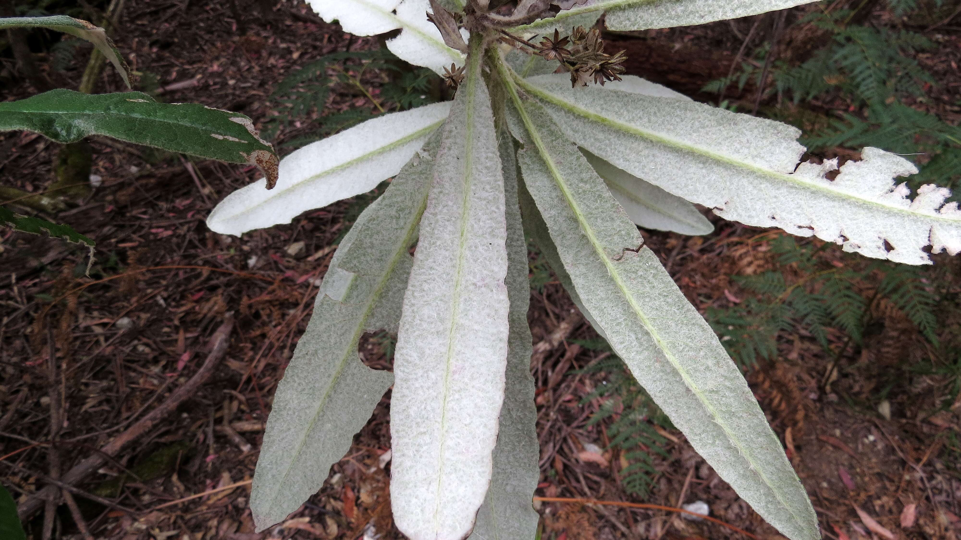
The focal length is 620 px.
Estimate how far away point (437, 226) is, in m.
0.265
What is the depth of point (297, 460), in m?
0.303
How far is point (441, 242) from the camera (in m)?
0.263
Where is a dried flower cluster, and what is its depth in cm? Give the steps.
Pixel: (582, 56)
Edge pixels: (518, 40), (623, 71)
Size in pixels = sqrt((623 - 518)**2 + (71 - 40)**2) = 109 px
Real size ~ 4.8 cm
Distance = focal length * real size / size in pixels = 620 * 4.8 / 109 = 27.3 cm
